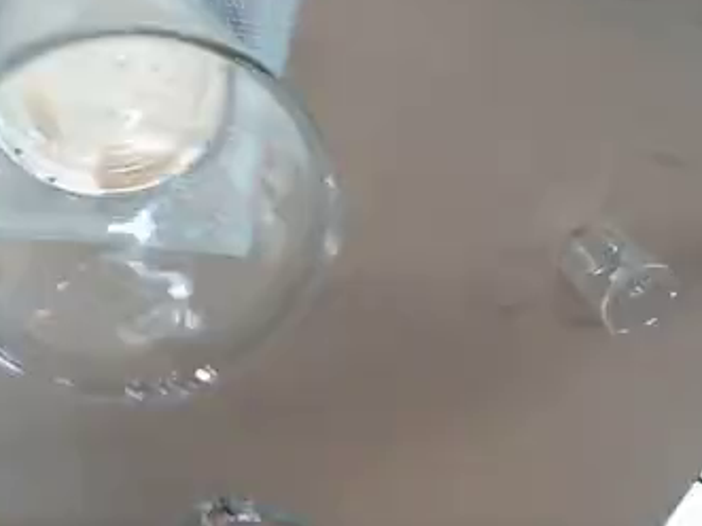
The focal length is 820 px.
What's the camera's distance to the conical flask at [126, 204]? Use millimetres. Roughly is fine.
188 mm

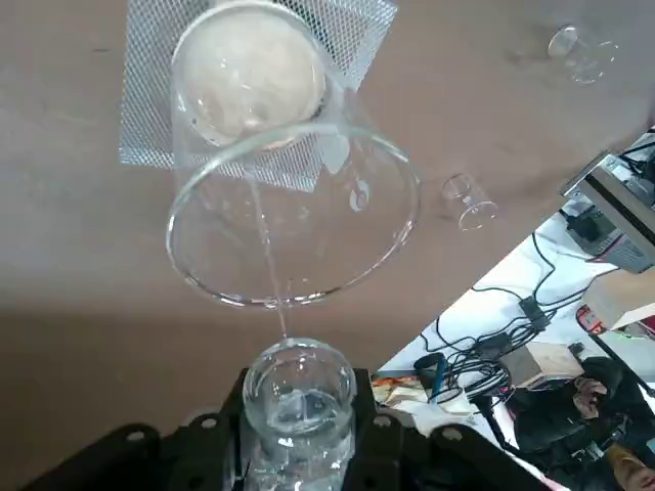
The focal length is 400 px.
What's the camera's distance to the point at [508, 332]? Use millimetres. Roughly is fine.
975 mm

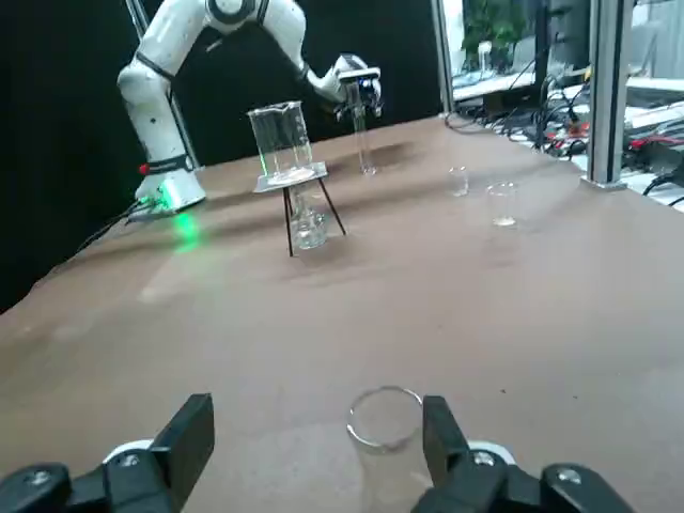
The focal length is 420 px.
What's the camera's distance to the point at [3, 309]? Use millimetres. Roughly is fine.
815 mm

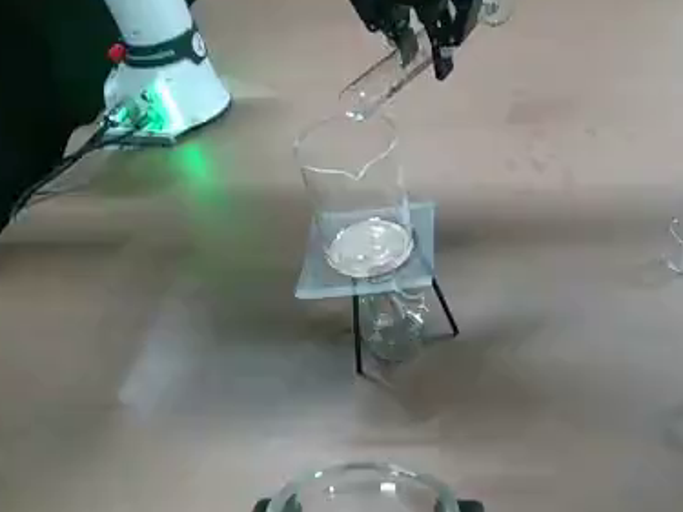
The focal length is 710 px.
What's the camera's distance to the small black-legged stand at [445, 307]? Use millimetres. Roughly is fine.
753 mm

